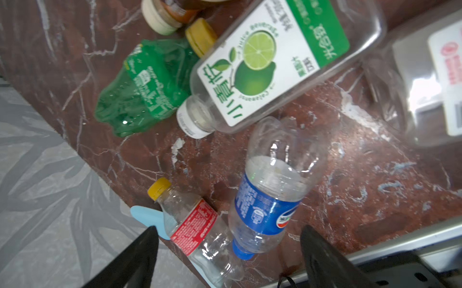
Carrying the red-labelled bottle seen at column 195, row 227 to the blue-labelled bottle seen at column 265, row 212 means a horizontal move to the right in the frame.
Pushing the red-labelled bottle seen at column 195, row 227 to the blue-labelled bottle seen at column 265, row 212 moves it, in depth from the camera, closer
